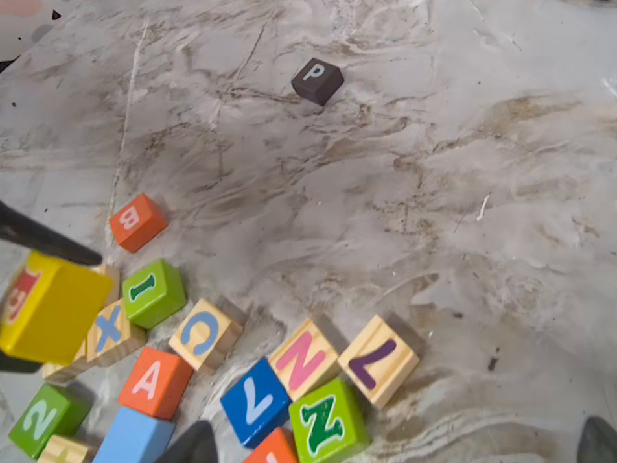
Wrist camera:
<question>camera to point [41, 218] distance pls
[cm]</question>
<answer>Approx. 42.1 cm</answer>
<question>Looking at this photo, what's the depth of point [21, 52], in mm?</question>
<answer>Approx. 679 mm</answer>
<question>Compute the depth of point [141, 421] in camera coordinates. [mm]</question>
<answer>Approx. 265 mm</answer>
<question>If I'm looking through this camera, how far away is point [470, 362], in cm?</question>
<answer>Approx. 21.2 cm</answer>
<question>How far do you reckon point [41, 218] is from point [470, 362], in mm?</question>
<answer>Approx. 372 mm</answer>
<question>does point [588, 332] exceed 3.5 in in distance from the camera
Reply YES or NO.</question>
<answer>YES</answer>
